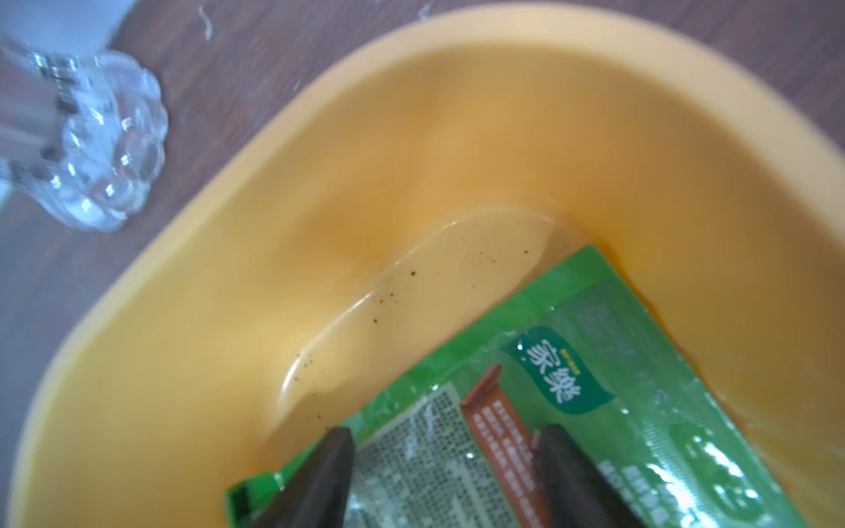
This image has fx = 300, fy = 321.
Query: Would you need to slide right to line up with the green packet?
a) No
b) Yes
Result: b
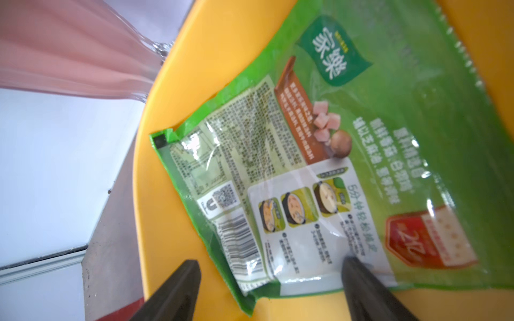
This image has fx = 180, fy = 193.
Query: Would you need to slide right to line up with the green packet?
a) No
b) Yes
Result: b
